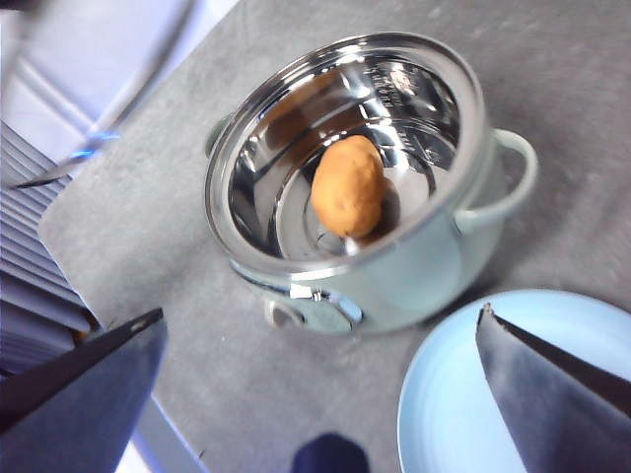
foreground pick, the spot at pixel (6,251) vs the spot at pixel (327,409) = The spot at pixel (327,409)
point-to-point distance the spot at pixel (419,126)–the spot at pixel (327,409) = 27 centimetres
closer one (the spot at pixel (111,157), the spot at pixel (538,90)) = The spot at pixel (538,90)
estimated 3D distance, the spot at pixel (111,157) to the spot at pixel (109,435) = 73 centimetres
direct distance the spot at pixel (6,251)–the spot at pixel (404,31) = 132 centimetres
